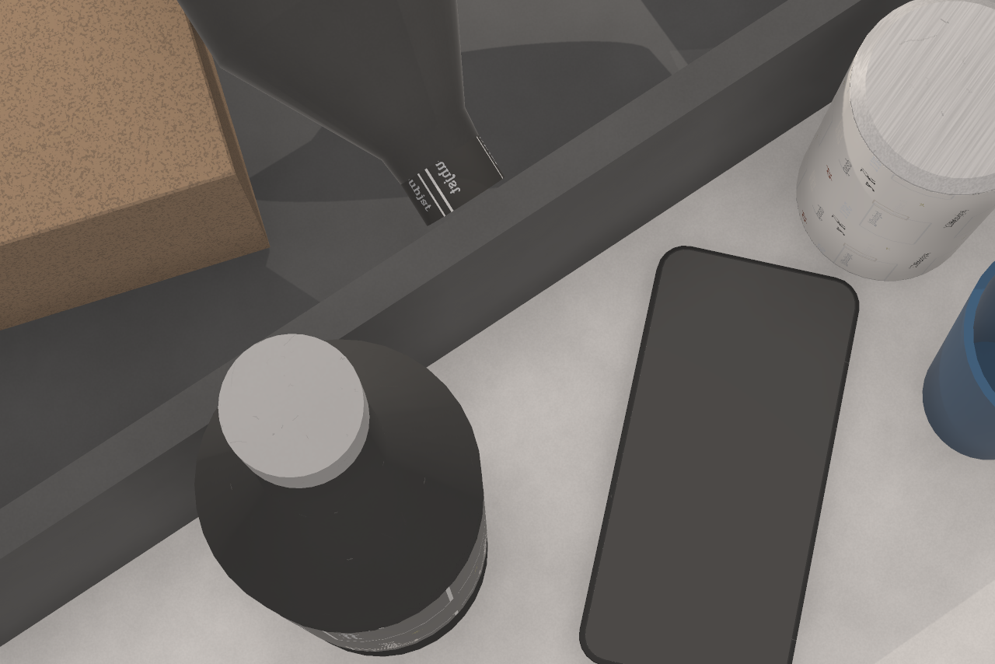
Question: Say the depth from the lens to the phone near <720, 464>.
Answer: Approx. 68.8 centimetres

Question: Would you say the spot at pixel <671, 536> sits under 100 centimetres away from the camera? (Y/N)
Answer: Y

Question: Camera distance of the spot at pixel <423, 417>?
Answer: Approx. 48.5 centimetres

